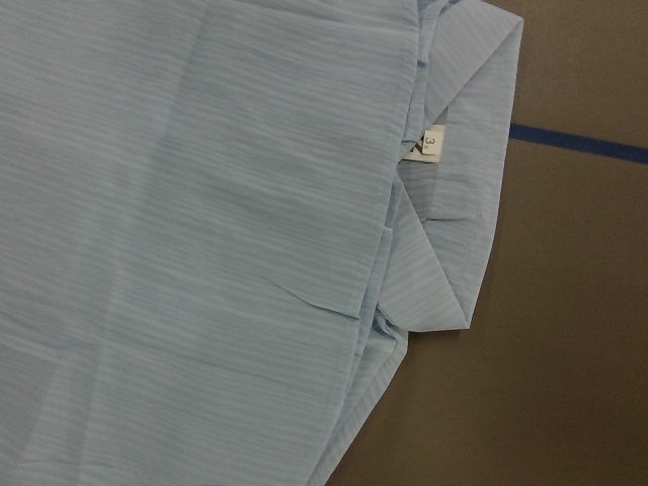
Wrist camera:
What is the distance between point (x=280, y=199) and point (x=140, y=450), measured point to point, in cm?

17.7 cm

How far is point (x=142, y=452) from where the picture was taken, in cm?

28.8 cm

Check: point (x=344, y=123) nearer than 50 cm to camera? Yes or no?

yes

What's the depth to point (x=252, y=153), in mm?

301 mm

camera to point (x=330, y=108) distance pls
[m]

0.301 m

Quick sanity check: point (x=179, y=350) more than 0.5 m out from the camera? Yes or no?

no

